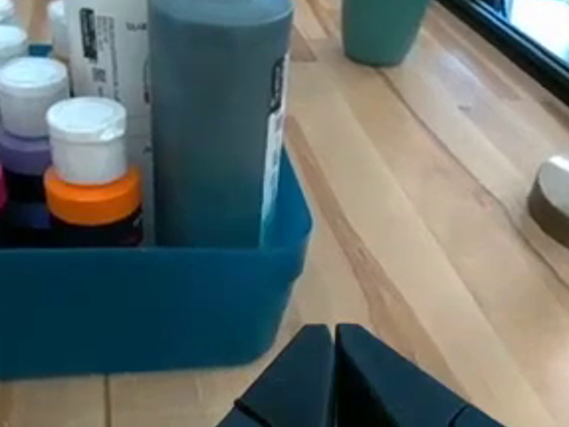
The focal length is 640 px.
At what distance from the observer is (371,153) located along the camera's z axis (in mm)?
429

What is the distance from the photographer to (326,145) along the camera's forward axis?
431 mm

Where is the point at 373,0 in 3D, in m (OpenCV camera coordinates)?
(0.071, -0.168, 0.523)

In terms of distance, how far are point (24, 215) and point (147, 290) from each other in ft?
0.191

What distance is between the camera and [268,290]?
23.7 centimetres

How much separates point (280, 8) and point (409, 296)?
157 mm

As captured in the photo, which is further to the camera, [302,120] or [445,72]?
[445,72]

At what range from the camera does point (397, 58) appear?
0.556 metres

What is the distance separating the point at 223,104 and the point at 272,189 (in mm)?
46

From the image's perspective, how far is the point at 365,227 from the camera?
35.8 cm

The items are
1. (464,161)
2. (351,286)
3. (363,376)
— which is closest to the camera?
(363,376)

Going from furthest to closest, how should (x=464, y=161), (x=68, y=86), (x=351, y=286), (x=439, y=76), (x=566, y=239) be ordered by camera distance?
(x=439, y=76), (x=464, y=161), (x=566, y=239), (x=351, y=286), (x=68, y=86)

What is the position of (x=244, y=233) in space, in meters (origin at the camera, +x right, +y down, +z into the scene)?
(-0.015, 0.008, 0.252)

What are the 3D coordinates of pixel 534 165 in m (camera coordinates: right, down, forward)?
(0.169, -0.032, 0.437)

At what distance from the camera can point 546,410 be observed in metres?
0.261

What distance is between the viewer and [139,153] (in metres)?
0.260

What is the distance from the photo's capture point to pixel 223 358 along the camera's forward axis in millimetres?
260

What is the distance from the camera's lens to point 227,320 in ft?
0.798

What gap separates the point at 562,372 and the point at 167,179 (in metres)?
0.189

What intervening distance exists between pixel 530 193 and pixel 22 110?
0.990 ft

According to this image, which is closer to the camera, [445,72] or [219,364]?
[219,364]

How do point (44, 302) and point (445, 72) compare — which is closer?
point (44, 302)

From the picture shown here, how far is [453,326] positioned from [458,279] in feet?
0.123
